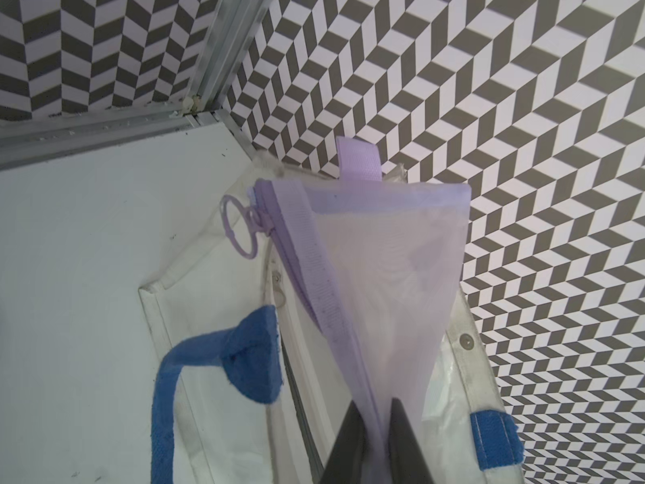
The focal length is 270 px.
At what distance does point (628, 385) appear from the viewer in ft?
1.04

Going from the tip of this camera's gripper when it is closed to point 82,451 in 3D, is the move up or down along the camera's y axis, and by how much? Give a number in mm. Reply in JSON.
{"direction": "down", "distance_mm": 106}

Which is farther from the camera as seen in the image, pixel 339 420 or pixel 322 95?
pixel 322 95

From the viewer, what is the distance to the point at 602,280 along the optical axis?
0.28 m

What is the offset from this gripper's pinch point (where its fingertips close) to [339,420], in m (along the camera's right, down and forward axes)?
(0.001, 0.053, 0.074)

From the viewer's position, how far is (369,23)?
0.969ft

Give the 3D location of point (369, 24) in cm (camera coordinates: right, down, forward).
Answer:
(5.3, -22.0, 29.5)

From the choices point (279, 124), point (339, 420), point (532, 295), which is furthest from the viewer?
point (279, 124)

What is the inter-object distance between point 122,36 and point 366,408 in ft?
1.34

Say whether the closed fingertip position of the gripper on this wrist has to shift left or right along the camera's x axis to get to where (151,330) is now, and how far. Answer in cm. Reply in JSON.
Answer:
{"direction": "left", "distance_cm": 18.5}

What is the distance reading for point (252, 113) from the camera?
43.6 cm

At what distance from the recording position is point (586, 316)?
1.021 ft

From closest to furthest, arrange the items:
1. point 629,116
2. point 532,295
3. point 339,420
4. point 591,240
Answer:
point 339,420
point 629,116
point 591,240
point 532,295

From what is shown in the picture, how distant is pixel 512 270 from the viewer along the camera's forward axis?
1.099 feet

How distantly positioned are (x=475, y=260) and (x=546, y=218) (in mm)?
96

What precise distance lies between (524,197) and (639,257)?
0.435 ft

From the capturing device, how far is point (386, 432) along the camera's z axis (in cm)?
7.2

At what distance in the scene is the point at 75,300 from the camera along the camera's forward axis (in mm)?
274

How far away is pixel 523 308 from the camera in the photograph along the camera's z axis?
35.0 cm

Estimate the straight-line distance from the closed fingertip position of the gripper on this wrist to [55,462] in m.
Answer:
0.28

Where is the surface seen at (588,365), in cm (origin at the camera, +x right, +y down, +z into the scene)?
(37.6, 16.3, 33.6)

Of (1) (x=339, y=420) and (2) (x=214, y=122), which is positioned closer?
(1) (x=339, y=420)

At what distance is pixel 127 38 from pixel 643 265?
1.988 feet

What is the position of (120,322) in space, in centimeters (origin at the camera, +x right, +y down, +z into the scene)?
(-19.5, 7.5, 28.7)

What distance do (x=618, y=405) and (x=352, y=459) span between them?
1.742ft

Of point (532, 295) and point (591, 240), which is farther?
point (532, 295)

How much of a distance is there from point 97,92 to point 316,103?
25.2 centimetres
